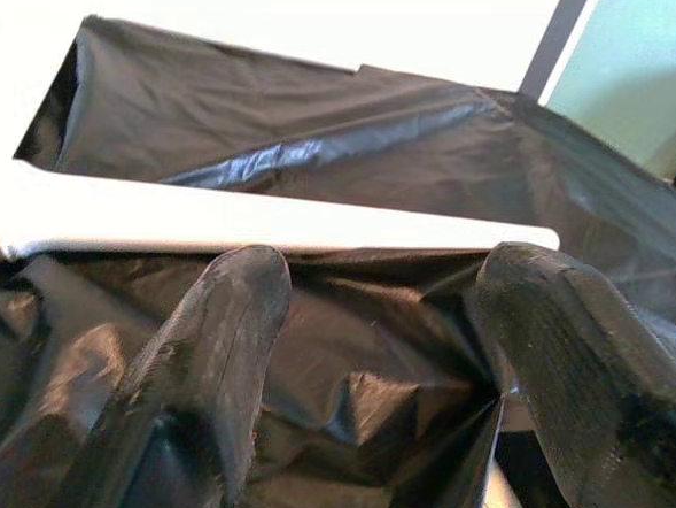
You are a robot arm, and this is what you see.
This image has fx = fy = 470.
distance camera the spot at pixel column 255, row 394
about 7.8 cm

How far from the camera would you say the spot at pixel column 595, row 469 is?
about 6.5 cm

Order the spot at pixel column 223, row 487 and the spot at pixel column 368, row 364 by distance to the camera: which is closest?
the spot at pixel column 223, row 487

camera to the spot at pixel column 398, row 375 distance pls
about 24.1 cm

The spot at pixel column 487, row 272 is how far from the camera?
about 9.8 cm

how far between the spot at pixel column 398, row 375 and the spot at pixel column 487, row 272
about 15.4 cm

